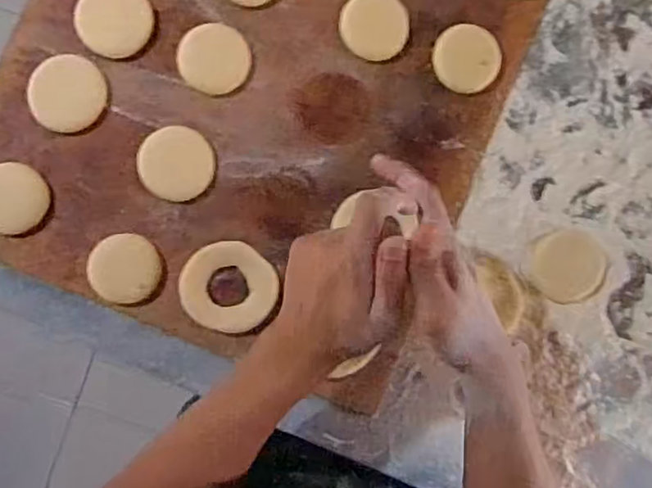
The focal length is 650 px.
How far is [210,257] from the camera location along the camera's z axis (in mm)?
574

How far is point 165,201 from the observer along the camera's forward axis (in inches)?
22.63

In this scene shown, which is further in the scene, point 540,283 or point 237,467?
point 540,283

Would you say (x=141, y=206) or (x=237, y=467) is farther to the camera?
(x=141, y=206)

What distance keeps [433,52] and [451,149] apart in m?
0.09

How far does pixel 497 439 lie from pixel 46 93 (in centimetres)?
46.9

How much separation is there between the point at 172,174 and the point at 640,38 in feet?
1.50

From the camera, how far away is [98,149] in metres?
0.57

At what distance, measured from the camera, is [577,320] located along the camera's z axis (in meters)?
0.59

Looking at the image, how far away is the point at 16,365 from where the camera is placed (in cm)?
155.4

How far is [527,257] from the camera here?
0.59m

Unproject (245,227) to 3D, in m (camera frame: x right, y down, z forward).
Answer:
(-0.072, -0.015, 0.579)

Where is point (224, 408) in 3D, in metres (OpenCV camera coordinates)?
(-0.073, 0.119, 0.466)

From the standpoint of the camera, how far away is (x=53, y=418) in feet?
5.05

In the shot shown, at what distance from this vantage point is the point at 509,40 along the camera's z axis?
601mm

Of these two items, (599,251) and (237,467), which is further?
(599,251)

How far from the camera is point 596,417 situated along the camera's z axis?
1.916 feet

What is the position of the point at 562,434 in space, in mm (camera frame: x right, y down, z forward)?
(211, 170, 577)

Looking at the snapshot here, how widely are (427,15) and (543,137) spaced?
0.513ft

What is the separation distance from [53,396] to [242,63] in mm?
1244

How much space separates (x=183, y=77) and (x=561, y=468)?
19.12 inches
